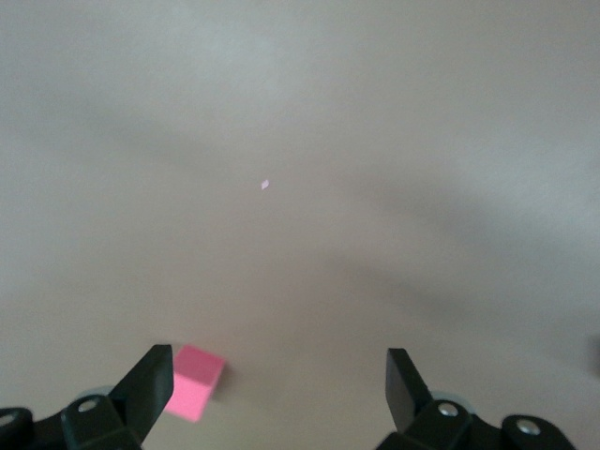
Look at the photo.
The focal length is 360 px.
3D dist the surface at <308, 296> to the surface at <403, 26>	32.1 centimetres
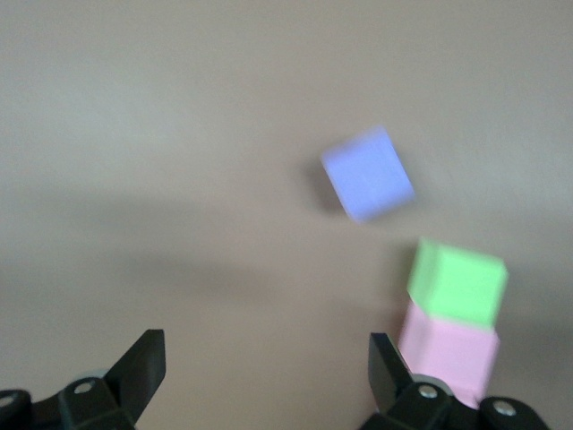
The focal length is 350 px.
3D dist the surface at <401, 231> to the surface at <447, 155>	9.0 centimetres
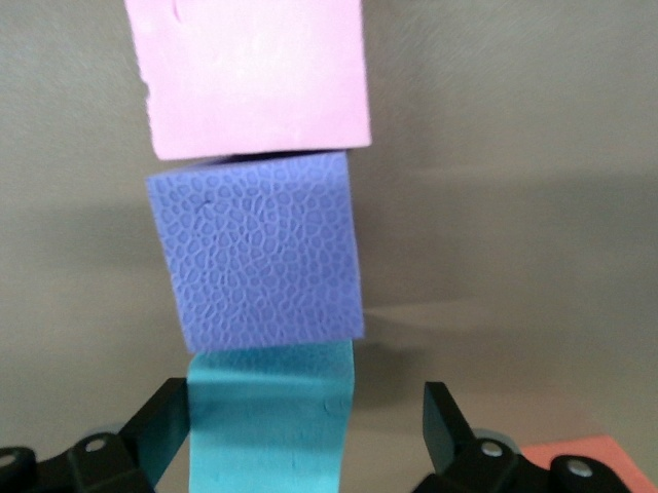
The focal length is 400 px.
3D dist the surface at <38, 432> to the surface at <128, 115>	18.0 centimetres
